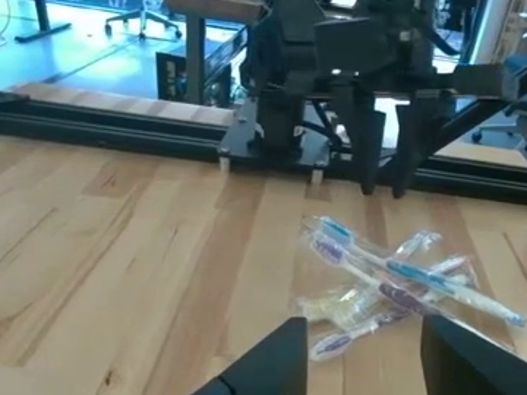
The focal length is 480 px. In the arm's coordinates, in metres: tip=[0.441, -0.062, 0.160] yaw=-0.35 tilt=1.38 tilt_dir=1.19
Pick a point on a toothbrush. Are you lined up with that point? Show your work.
Toothbrush: at (341, 234)
Going straight down, the gripper lands: below the image
Offset right in the image ≈ 0.019 m
Offset up in the image ≈ 0.263 m
Image right, in the arm's axes = (cos(yaw), sin(yaw)) = (cos(-0.35), sin(-0.35)) = (0.939, -0.343)
Image up, in the arm's axes = (-sin(yaw), cos(yaw)) = (0.343, 0.939)
Move = offset right × image right + offset up × image up = 0.019 × (0.939, -0.343) + 0.263 × (0.343, 0.939) = (0.108, 0.240) m
New position = tip + move = (0.441, -0.062) + (0.108, 0.240) = (0.549, 0.178) m
Distance to move = √(0.108² + 0.240²) = 0.263 m
Lined up (within 0.02 m)? 0.263 ≥ 0.02, so no
